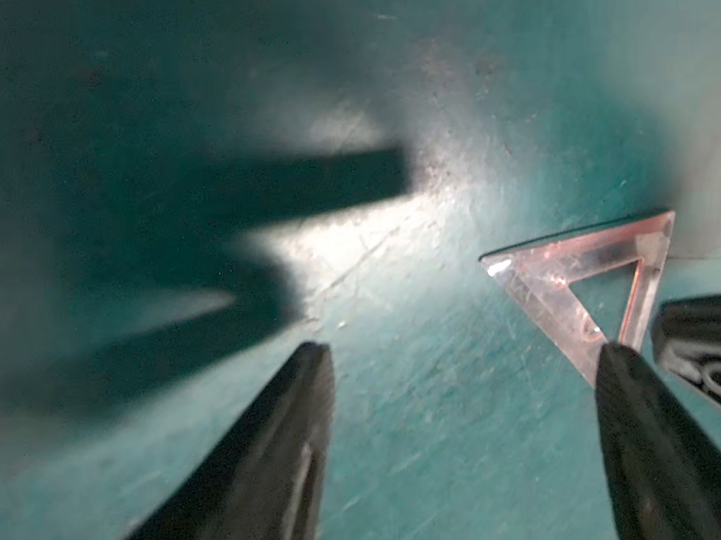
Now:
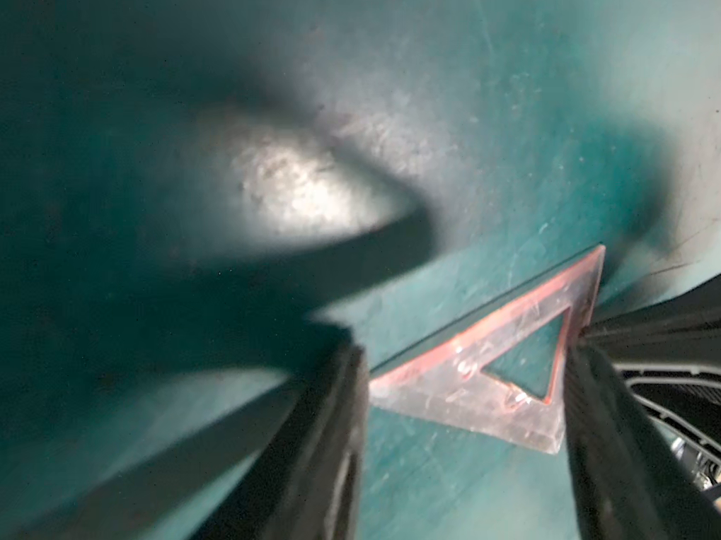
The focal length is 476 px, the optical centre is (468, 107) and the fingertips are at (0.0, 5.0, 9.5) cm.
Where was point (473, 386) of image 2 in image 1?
[562, 299]
